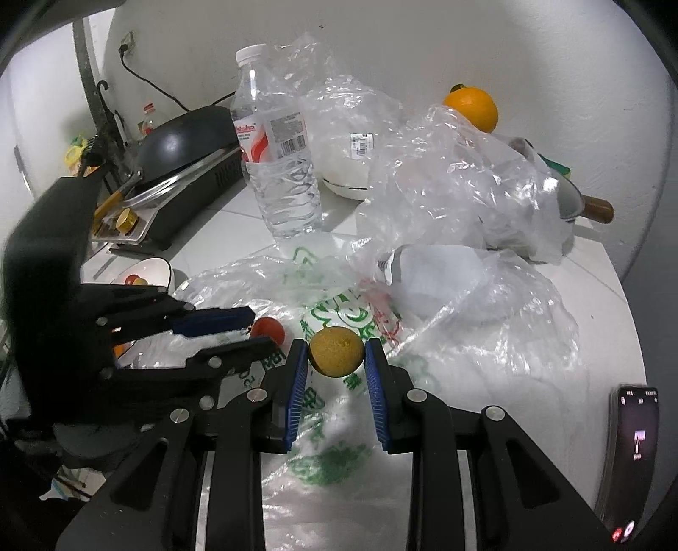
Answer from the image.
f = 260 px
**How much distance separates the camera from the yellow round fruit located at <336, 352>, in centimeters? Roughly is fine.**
11 centimeters

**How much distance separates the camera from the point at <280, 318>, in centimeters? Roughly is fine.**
22 centimeters

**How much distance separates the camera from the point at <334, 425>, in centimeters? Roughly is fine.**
15 centimeters

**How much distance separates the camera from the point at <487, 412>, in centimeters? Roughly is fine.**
6 centimeters

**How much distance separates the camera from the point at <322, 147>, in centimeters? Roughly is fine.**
32 centimeters

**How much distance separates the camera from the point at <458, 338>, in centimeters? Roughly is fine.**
16 centimeters

